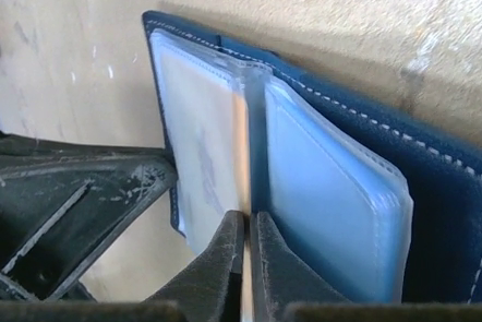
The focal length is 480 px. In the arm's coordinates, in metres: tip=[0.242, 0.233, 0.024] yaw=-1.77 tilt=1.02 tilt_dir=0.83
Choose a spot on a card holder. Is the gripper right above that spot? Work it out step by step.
Card holder: pixel (467, 188)
Where the gripper would land: (286, 205)
Offset right in the image ~ 0.063 m
Offset up in the image ~ 0.035 m
Image right, in the arm's axes = (cos(yaw), sin(yaw)) = (cos(-1.77), sin(-1.77)) = (-0.198, -0.980)
Image up, in the arm's axes = (-sin(yaw), cos(yaw)) = (0.980, -0.198)
Move = offset right * image right + offset up * image up = 0.063 * (-0.198, -0.980) + 0.035 * (0.980, -0.198) = (0.022, -0.069) m
New position = tip + move = (0.242, 0.233) + (0.022, -0.069) = (0.264, 0.164) m
Distance to move = sqrt(0.022**2 + (-0.069)**2) = 0.072 m
Lined up (within 0.02 m)? 0.072 >= 0.02, so no
